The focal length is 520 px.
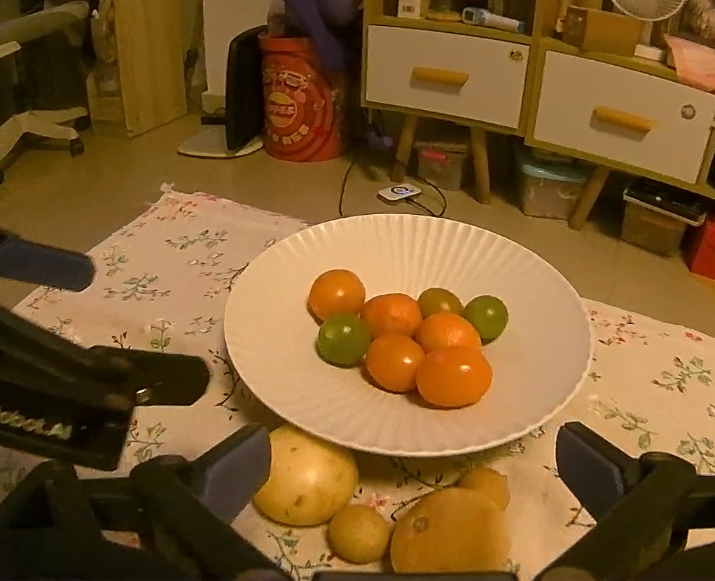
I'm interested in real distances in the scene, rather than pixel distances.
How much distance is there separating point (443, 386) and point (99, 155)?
1652 millimetres

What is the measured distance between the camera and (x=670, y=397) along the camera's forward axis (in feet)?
0.92

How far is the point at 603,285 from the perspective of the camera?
93.7 cm

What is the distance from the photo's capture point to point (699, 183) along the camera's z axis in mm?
877

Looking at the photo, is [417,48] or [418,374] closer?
[418,374]

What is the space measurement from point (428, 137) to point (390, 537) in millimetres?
1101

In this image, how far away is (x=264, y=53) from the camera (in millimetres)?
1263

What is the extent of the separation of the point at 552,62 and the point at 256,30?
2.590 ft

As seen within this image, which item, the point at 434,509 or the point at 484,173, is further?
the point at 484,173

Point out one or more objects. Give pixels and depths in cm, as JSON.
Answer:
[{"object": "white plate", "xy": [515, 283], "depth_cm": 33.6}]

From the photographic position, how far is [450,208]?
1.17m

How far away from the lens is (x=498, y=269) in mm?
348

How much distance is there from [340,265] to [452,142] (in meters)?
0.90

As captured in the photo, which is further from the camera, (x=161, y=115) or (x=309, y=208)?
(x=161, y=115)

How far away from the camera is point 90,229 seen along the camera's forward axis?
114.9 cm

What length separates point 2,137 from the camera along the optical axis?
58.65 inches

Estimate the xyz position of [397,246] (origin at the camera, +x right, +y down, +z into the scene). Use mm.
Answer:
(28, -31, 369)

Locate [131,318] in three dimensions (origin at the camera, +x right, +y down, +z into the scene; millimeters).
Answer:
(-158, 18, 338)
